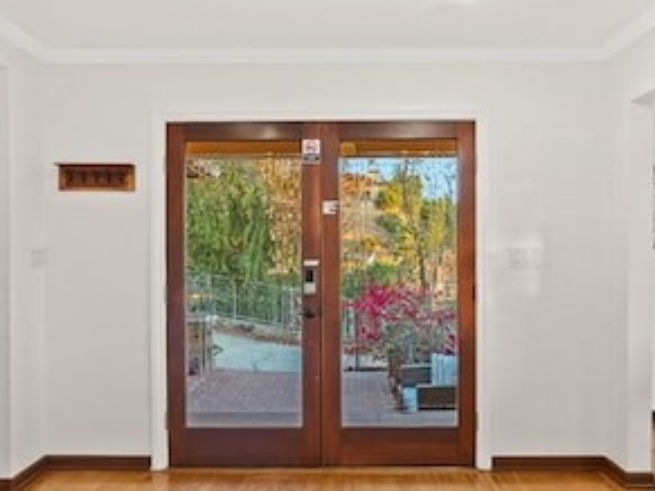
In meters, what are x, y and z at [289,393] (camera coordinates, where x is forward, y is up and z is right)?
(4.89, -0.92, -0.24)

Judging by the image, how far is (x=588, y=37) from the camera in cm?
449

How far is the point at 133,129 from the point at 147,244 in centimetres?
71

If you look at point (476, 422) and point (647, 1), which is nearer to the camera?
point (647, 1)

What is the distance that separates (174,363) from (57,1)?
2.18 meters

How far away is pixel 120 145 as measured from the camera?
489 cm

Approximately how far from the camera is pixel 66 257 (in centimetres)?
487

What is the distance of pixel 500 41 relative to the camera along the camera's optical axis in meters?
4.58

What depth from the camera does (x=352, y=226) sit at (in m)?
4.90

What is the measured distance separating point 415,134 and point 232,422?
6.91 feet

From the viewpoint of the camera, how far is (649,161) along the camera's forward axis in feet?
14.9

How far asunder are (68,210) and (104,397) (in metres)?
1.17

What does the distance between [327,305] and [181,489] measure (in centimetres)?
137

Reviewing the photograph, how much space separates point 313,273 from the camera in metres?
4.87

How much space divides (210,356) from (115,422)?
697mm

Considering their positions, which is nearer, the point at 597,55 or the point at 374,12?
the point at 374,12

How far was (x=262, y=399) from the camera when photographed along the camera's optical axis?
4.89 meters

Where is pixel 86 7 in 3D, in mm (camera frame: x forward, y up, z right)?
(4021, 1190, -1208)

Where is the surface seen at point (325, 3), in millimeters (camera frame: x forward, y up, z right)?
(3893, 1181, -10)

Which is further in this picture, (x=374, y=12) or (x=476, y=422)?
(x=476, y=422)

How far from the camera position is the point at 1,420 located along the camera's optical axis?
4.41 metres
